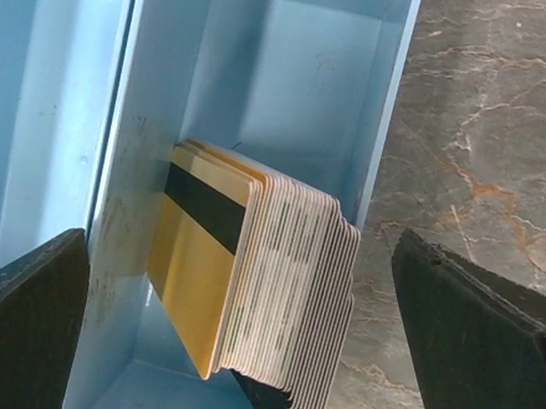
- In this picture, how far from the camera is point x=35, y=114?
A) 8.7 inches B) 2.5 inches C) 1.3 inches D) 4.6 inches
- A)
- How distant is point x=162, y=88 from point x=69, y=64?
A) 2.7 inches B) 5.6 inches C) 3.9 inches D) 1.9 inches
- A)
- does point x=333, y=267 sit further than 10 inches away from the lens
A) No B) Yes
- A)
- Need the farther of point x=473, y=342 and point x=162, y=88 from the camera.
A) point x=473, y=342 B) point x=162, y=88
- B)
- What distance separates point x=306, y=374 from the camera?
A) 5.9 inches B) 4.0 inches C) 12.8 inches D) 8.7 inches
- A)
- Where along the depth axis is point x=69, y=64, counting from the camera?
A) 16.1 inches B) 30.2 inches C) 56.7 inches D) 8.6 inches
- D)
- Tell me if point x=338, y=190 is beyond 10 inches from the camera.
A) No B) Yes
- A)
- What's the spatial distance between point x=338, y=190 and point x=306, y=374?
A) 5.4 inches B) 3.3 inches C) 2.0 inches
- B)
